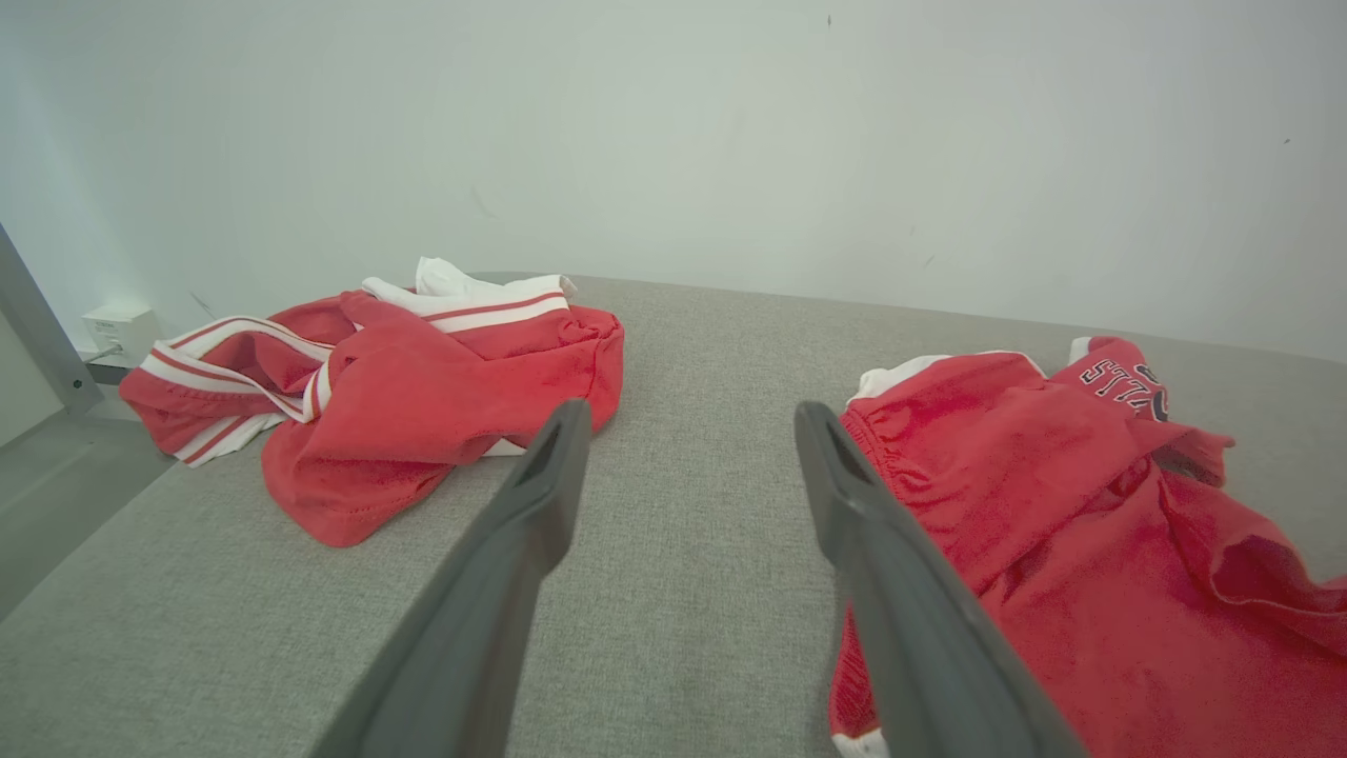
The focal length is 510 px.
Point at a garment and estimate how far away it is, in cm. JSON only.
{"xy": [408, 382], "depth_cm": 23.3}
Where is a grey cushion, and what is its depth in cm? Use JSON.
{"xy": [189, 643], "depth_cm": 18.9}
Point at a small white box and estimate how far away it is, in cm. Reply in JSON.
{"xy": [123, 324], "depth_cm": 71.2}
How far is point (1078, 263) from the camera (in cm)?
62.8
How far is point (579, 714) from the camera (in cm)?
18.0
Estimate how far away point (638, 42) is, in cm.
54.1
